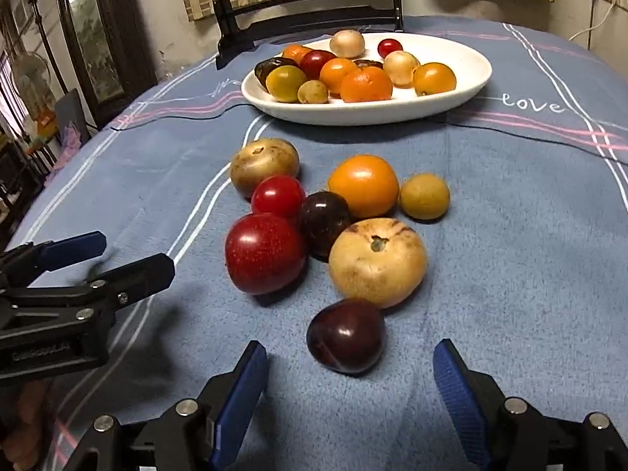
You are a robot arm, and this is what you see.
**Question:** To bring the red plum located at (265, 253) into the middle of the view after focusing on the tan round fruit located at (377, 262), should I tell the operator to pan right or left?
**Answer:** Left

**Question:** Suppose the gripper picks items starting from the bottom of the frame and working up. Which of the red plum located at (265, 253) or the dark plum located at (346, 336) does it pick second?
**Answer:** The red plum

**Question:** If the photo were a map with north at the top, would the tan round fruit located at (377, 262) be south of the dark plum located at (346, 336)?
**Answer:** No

**Question:** If this image were projected onto a thin translucent screen, which side of the tan round fruit located at (377, 262) would the red plum located at (265, 253) seem to be on, right or left, to someone standing behind the screen?
**Answer:** Right

